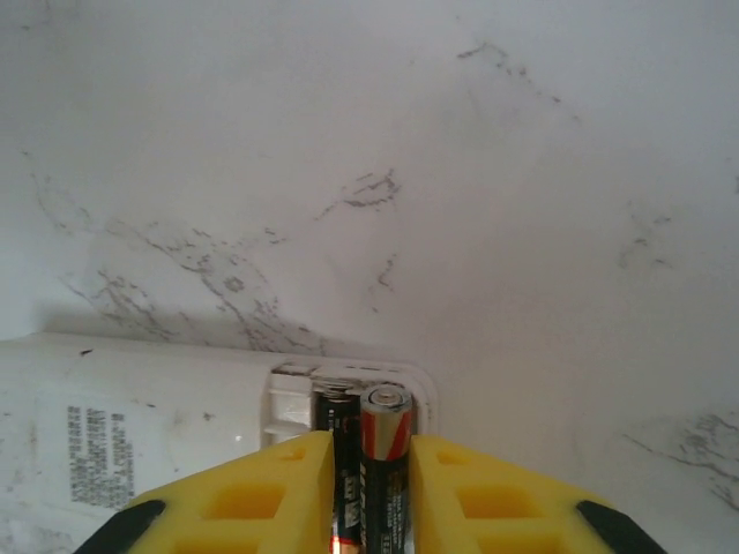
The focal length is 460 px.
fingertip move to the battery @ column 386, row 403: right 3 mm, up 10 mm, forward 4 mm
